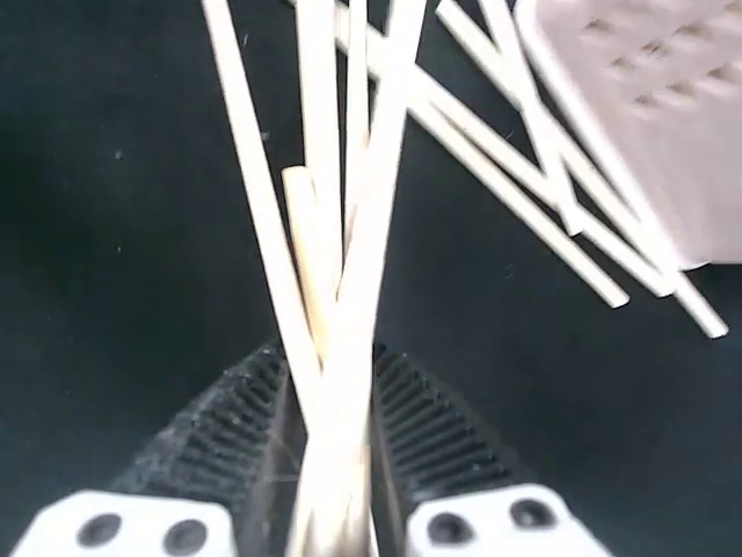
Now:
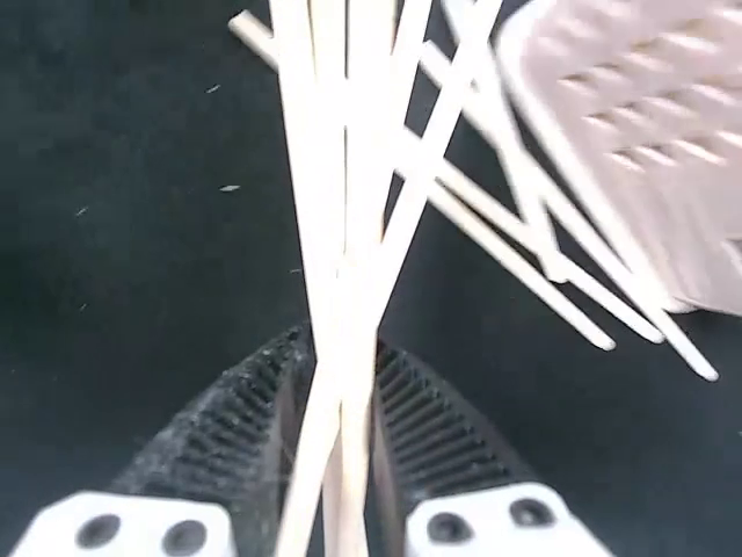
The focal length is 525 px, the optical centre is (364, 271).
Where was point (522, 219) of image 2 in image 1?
[543, 175]
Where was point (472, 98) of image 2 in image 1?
[495, 59]
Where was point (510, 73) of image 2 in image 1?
[527, 37]
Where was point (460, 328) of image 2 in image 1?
[483, 279]
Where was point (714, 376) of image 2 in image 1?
[723, 332]
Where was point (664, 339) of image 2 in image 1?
[671, 293]
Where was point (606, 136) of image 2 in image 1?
[624, 85]
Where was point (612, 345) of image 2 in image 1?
[626, 299]
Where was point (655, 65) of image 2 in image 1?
[673, 4]
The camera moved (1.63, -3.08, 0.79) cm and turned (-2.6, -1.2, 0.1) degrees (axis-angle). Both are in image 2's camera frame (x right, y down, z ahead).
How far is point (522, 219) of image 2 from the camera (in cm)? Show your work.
In image 1: (543, 175)
Lens distortion: small
Corrected for the turn = (543, 175) rotated by (2.6, 1.2, -0.1) degrees = (557, 149)
Parallax in y = 149 - 219 = -70 px
Pixels from centre = 149 - 271 = -122 px
Depth = (focal length * move down - pixels from centre * move ahead) / parallax = (525 * (-3.08) - (-122) * 0.79) / (-70) = (-1617 - (-96.38)) / (-70) = -1520.62 / (-70) = 21.7 cm
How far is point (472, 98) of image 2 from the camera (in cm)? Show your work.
In image 1: (495, 59)
Lens distortion: small
Corrected for the turn = (495, 59) rotated by (2.6, 1.2, -0.1) degrees = (509, 29)
Parallax in y = 29 - 98 = -69 px
Pixels from centre = 29 - 271 = -242 px
Depth = (focal length * move down - pixels from centre * move ahead) / parallax = (525 * (-3.08) - (-242) * 0.79) / (-69) = (-1617 - (-191.18)) / (-69) = -1425.82 / (-69) = 20.7 cm
